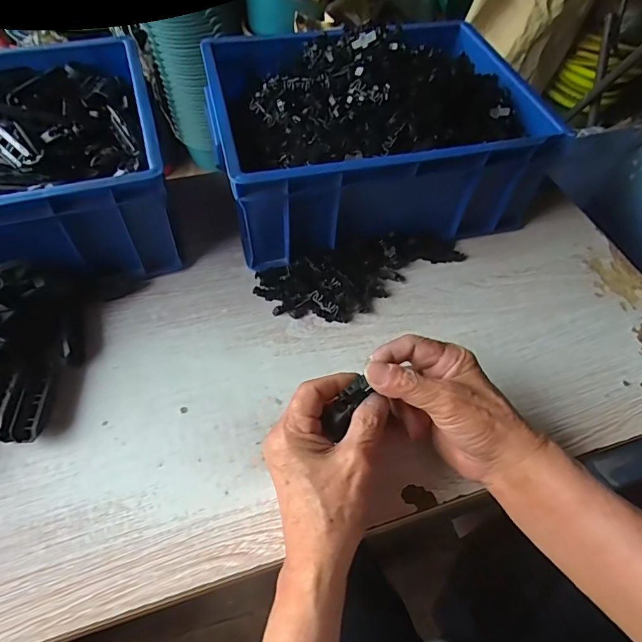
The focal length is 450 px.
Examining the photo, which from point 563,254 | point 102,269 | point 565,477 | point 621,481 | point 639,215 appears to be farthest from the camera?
point 639,215

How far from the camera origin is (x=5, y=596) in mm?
311

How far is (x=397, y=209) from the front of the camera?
46.5 centimetres

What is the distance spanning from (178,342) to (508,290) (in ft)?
1.146

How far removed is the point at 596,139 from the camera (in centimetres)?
73.1

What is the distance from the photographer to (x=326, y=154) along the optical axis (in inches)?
16.60

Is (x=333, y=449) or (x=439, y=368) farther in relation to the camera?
(x=439, y=368)

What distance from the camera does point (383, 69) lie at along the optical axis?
43.8 centimetres

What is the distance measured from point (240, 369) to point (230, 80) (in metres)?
0.314

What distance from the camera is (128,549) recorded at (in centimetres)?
33.2

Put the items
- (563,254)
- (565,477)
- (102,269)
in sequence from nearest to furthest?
(565,477), (102,269), (563,254)

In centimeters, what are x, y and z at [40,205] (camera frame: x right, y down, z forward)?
(-22.9, -9.4, 36.9)

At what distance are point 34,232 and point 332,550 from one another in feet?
1.181

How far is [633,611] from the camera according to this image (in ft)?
0.927

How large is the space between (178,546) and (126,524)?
0.044 meters

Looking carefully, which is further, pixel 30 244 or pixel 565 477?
pixel 30 244

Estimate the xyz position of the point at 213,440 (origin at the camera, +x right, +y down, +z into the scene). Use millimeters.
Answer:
(-91, 101, 383)

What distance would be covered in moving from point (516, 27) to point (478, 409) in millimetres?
1519

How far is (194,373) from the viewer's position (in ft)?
1.376

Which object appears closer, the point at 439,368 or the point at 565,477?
the point at 565,477

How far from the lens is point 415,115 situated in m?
0.428

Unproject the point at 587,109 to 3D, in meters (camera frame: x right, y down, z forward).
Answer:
(0.875, -0.694, 1.480)

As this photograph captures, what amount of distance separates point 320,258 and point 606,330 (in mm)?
303
